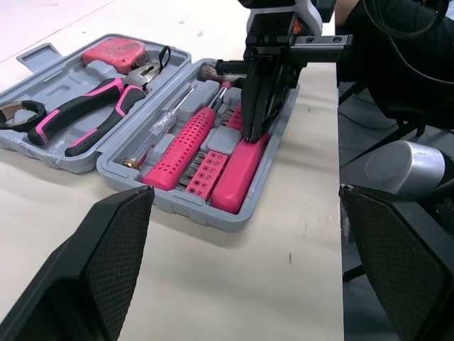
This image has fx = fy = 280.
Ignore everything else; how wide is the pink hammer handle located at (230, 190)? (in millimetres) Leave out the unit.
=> 22
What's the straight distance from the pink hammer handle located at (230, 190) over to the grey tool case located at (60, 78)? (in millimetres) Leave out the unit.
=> 222
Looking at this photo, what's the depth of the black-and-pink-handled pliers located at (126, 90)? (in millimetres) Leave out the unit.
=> 262
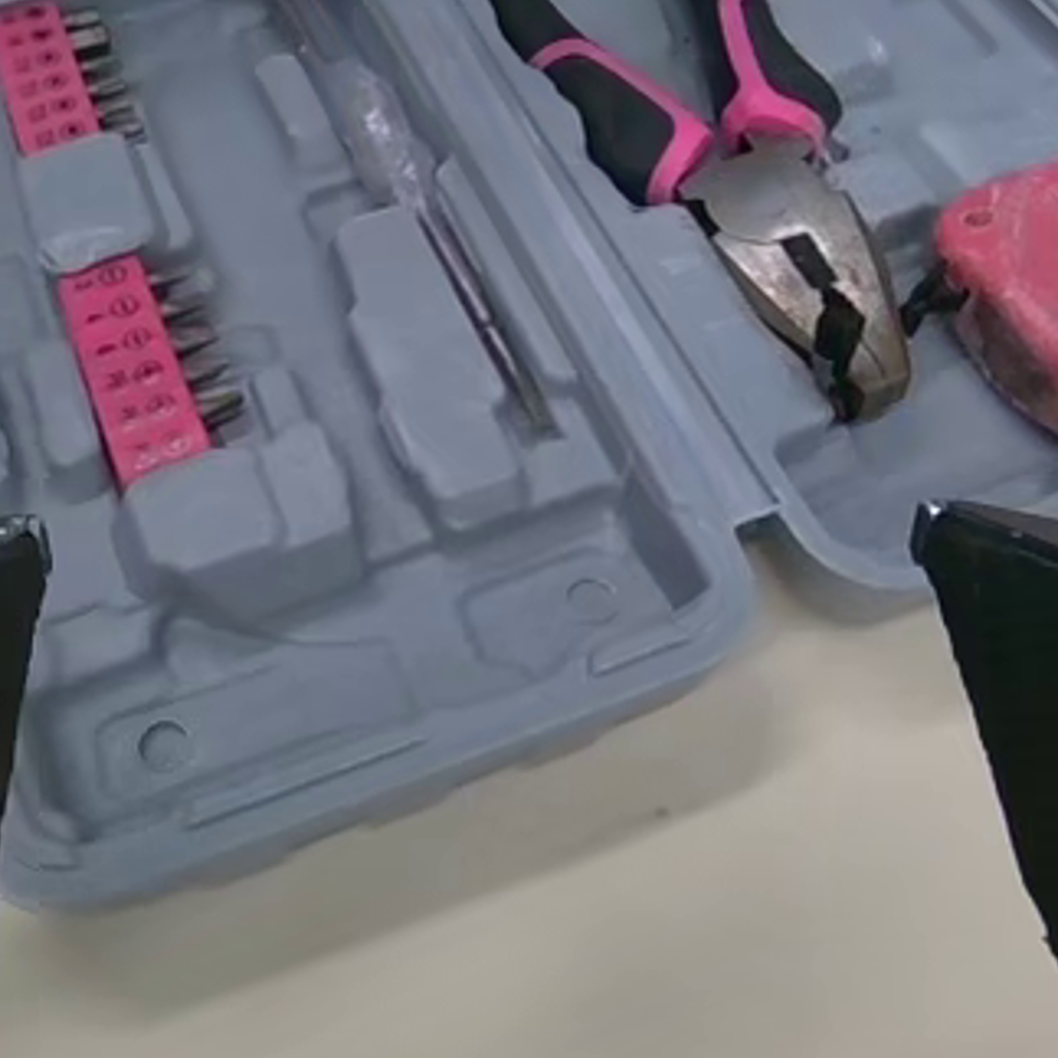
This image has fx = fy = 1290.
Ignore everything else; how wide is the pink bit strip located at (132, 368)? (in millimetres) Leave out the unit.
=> 16
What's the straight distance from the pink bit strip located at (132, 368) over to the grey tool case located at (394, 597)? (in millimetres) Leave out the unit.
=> 60
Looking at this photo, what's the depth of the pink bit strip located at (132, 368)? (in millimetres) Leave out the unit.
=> 218
